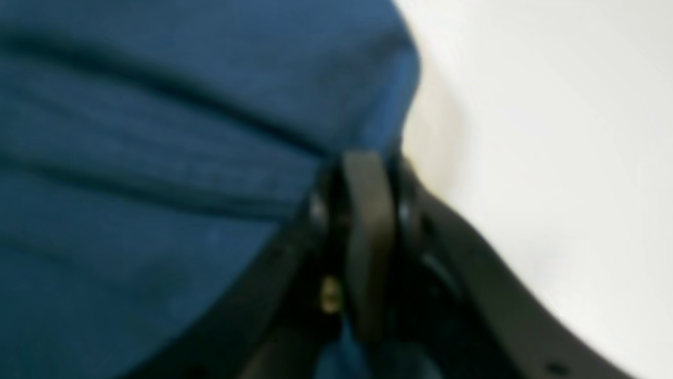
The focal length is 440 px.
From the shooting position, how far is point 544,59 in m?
0.123

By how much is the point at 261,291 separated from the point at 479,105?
0.271 feet

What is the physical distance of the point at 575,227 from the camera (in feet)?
0.389

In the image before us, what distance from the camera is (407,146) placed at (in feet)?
0.405

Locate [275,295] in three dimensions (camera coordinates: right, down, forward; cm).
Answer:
(-1.0, 1.8, 7.4)

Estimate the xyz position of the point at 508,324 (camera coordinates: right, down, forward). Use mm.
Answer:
(26, 20, 62)

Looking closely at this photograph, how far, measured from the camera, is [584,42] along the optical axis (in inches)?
4.81

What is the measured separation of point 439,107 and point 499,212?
3.4 cm

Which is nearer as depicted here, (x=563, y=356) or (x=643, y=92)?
(x=563, y=356)

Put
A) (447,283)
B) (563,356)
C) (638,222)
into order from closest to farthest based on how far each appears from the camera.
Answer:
(563,356), (447,283), (638,222)

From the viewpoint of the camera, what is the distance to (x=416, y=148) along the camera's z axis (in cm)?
12.3

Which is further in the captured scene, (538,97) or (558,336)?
(538,97)

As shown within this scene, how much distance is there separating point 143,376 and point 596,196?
0.389 ft

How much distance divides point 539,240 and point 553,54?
0.053 metres

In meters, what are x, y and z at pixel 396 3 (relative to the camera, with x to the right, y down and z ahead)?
(0.018, -0.052, 0.128)

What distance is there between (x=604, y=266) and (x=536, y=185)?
0.100ft

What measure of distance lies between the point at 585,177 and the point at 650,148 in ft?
0.069

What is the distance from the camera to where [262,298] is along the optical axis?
7.4 centimetres

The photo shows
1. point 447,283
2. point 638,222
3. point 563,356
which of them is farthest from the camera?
point 638,222

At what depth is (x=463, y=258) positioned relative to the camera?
7.9 centimetres

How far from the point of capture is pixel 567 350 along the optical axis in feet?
0.187

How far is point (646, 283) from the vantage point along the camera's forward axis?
0.380 feet
